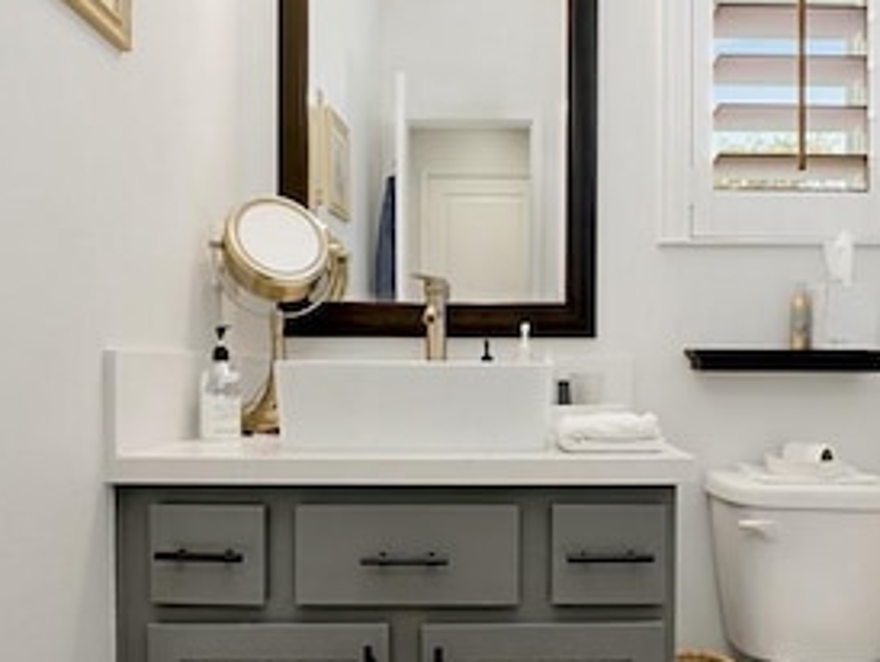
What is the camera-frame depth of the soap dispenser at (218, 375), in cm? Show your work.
Edge pixels: (220, 323), (220, 441)
Physical size across the view ≈ 21.2 cm
Size in pixels = 441 - 323 = 118 px
Focal length ≈ 850 px
Depth = focal length * physical size / size in pixels = 850 * 21.2 / 118 = 152.7 cm
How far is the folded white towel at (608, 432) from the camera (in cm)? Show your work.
Edge pixels: (554, 430), (661, 430)
Physical size across the view ≈ 18.1 cm
Size in pixels = 661 - 554 = 107 px
Depth = focal length * physical size / size in pixels = 850 * 18.1 / 107 = 143.8 cm
